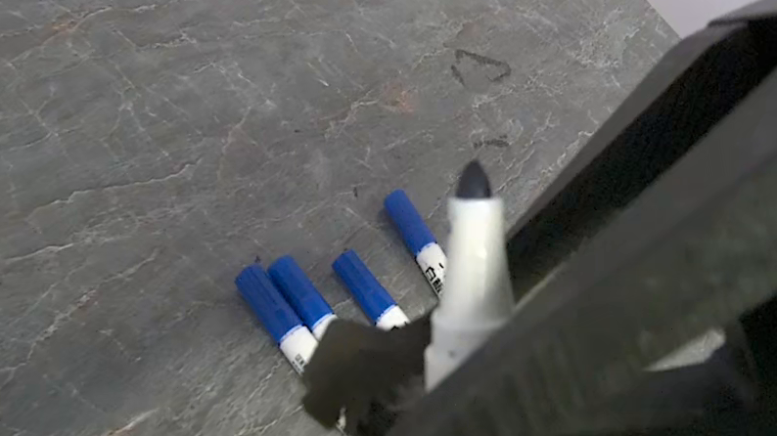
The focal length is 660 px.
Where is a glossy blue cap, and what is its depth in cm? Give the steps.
Position in the image: (260, 294)
Edges: (243, 270), (288, 332)
Size in the image = √((288 - 243)² + (332 - 270)²) = 77 px
Real size ≈ 3.2 cm
Distance from the camera = focal length · real size / size in the image = 660 · 3.2 / 77 = 27.4 cm
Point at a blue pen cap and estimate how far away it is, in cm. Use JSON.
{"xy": [397, 204], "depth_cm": 34.6}
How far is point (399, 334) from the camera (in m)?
0.097
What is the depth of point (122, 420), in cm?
25.2
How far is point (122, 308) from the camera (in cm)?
27.4
